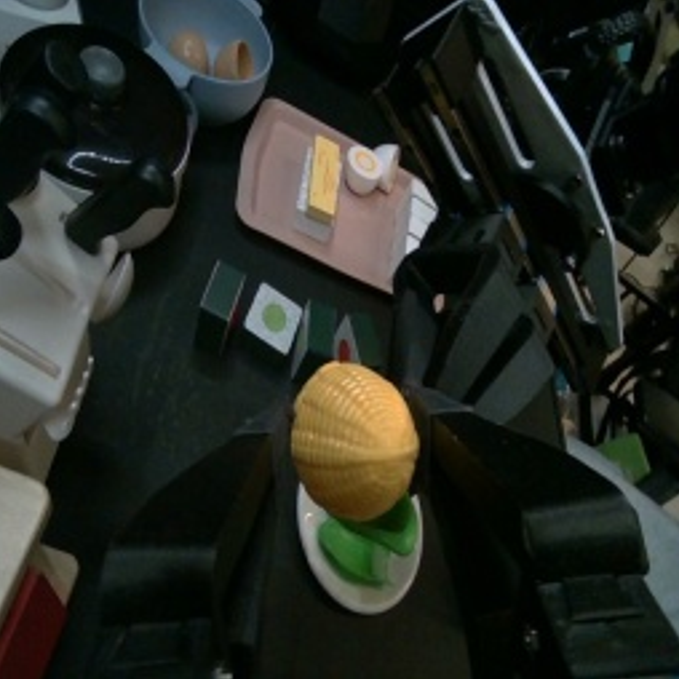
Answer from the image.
The distance from the camera to point (544, 552) is 71 millimetres.
The distance from the camera to point (375, 60) is 623 millimetres.
The distance from the camera to point (290, 287) is 425 millimetres.
